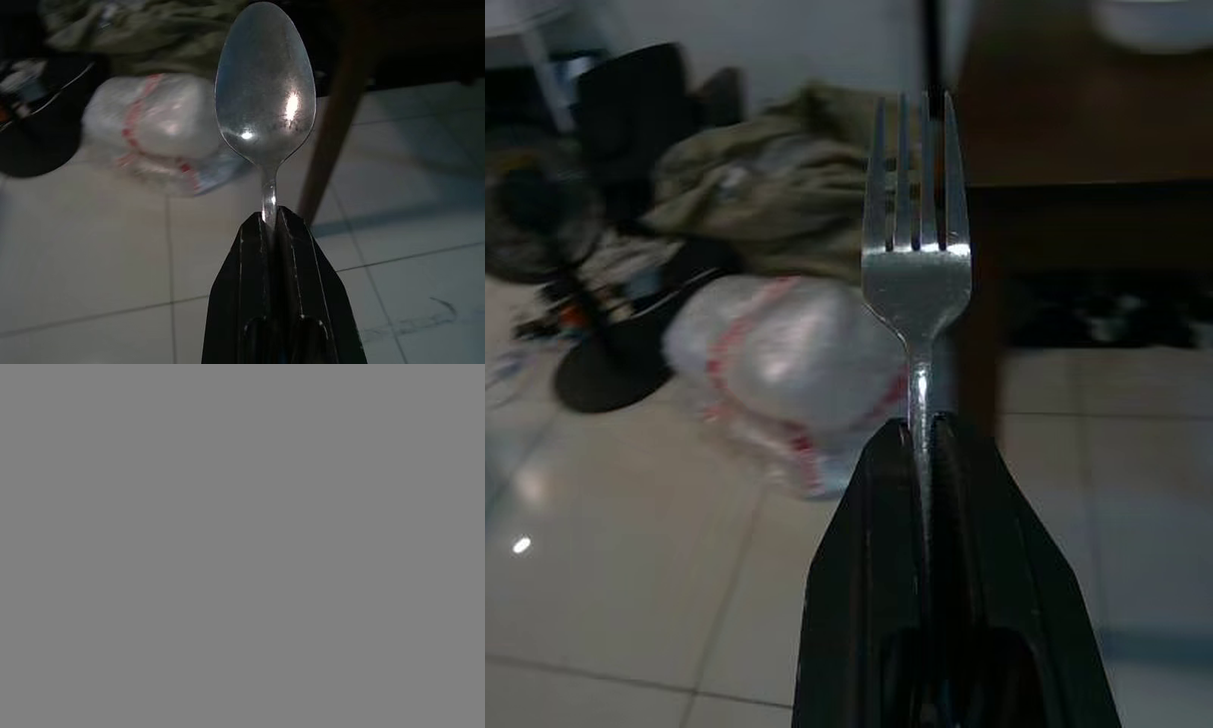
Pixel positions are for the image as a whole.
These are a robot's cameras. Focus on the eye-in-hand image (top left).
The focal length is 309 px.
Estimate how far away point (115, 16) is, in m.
0.875
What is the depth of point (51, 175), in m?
1.050
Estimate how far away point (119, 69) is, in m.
1.002
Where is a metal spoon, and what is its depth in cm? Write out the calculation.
Location: (265, 91)
Edge pixels: (218, 121), (313, 121)
Size in pixels = 313 − 218 = 95 px
True size ≈ 4.0 cm
Depth = focal length × true size ÷ size in pixels = 309 × 4.0 ÷ 95 = 13.0 cm
